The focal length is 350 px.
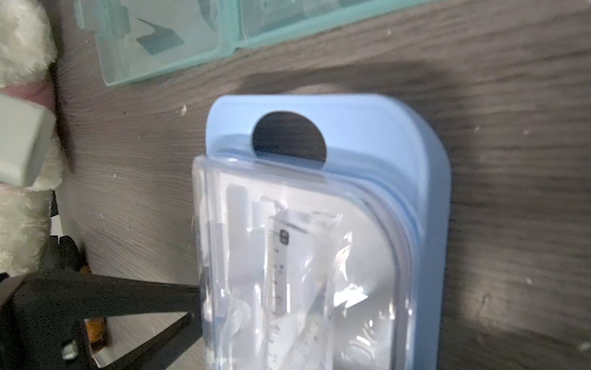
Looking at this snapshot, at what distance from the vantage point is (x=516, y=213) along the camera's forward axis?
0.075 meters

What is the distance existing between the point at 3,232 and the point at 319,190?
1.525 feet

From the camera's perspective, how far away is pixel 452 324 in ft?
0.301

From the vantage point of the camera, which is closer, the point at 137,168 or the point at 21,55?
the point at 137,168

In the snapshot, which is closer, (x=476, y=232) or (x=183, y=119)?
(x=476, y=232)

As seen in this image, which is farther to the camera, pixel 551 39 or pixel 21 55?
pixel 21 55

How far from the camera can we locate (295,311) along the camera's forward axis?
117mm

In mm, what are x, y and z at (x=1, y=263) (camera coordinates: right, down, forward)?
(-321, 82, 444)

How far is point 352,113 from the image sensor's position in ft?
0.315

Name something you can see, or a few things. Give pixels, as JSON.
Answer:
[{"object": "clear ruler", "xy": [278, 269]}]

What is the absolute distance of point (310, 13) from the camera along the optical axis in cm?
11.3

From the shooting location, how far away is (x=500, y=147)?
0.248 feet

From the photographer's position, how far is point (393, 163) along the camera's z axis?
9.0cm

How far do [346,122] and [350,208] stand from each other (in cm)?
2.3

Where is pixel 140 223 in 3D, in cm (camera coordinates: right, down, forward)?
(-11.4, 2.8, 28.7)

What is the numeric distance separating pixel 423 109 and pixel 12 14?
0.398 m

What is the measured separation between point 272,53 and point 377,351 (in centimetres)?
9.9

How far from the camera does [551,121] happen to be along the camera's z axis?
0.219ft
